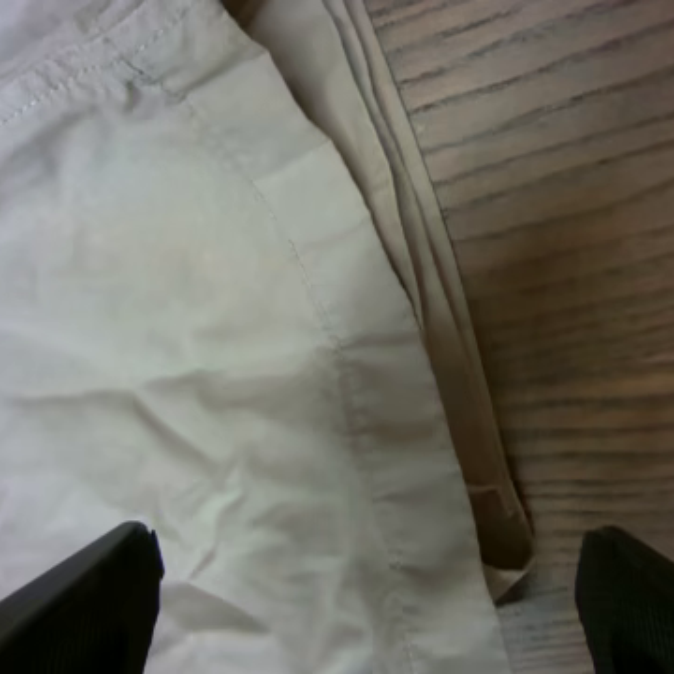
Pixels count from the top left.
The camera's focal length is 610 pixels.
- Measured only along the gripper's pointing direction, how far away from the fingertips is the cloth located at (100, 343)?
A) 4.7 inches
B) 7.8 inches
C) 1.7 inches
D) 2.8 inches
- A)
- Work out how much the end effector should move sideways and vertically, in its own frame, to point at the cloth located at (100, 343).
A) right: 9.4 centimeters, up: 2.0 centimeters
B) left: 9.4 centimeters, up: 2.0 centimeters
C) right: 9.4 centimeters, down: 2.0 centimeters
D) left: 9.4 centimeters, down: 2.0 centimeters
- D)
